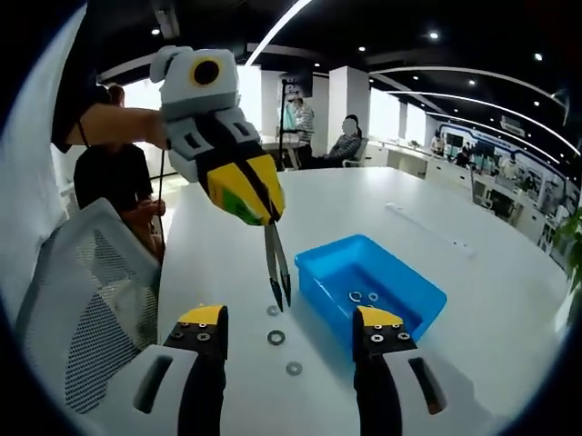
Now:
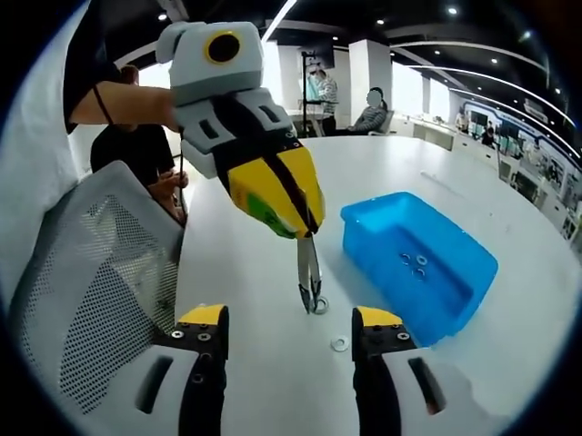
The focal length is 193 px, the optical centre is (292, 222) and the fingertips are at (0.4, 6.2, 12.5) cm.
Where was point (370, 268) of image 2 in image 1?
[322, 307]
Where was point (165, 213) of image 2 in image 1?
[145, 247]
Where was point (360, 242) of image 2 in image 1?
[313, 285]
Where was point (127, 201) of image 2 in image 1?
[111, 236]
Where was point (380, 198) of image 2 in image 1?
[335, 243]
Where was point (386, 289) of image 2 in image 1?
[336, 325]
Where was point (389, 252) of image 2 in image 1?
[341, 292]
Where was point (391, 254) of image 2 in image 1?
[343, 294]
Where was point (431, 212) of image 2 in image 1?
[383, 253]
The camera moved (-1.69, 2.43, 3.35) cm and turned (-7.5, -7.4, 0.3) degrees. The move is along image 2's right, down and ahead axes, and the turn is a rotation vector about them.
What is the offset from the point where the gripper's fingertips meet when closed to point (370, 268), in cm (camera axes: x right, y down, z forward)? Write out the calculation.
In image 1: (322, 307)
Lens distortion: too large to triangulate
Depth by eye: about 17.6 cm
Right of the camera: about 7.7 cm
Down from the camera: about 4.6 cm
From the fingertips = (right, down, depth) - fingertips = (7.7, 4.6, 17.6) - (0.4, 6.2, 12.5) = (7.3, -1.6, 5.1) cm
If I closed now, would that point be between the fingertips? no
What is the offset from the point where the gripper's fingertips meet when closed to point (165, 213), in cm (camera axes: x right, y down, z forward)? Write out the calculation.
In image 1: (145, 247)
Lens distortion: too large to triangulate
Depth by eye: about 25.1 cm
Right of the camera: about -19.6 cm
Down from the camera: about -1.3 cm
From the fingertips = (right, down, depth) - fingertips = (-19.6, -1.3, 25.1) - (0.4, 6.2, 12.5) = (-20.0, -7.5, 12.6) cm
If I closed now, would that point be between the fingertips? no
